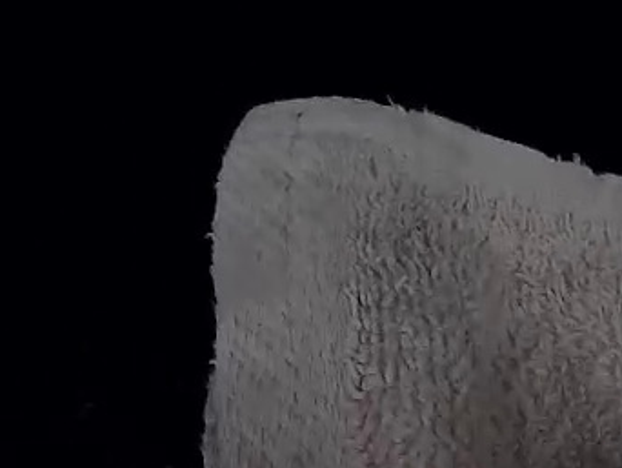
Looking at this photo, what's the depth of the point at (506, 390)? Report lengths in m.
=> 0.157 meters
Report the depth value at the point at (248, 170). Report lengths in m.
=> 0.174 meters
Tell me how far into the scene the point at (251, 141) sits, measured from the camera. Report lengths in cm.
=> 17.6 centimeters
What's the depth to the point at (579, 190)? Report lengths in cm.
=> 16.7 centimeters
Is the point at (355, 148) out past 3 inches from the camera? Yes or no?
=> yes
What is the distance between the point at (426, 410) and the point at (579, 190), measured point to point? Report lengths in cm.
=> 4.6 centimeters
